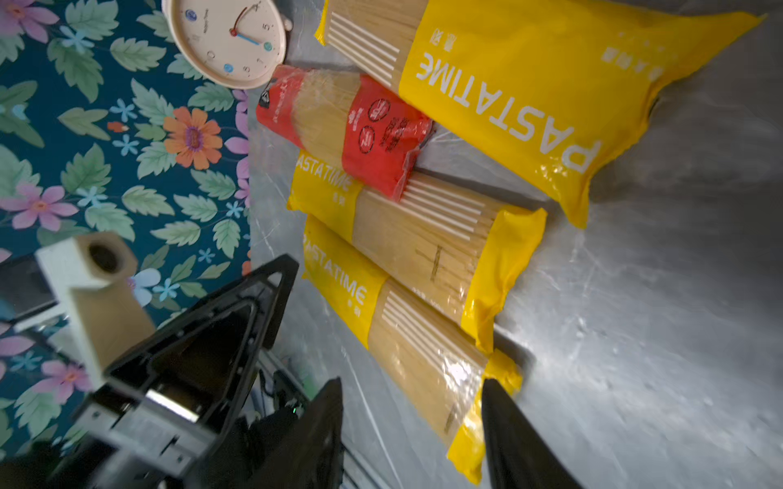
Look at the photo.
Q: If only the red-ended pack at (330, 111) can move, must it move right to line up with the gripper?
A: yes
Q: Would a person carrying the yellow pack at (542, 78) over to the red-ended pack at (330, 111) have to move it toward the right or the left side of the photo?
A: left
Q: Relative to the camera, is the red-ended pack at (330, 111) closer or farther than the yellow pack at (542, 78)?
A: farther
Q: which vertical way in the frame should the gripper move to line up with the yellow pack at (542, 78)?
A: up
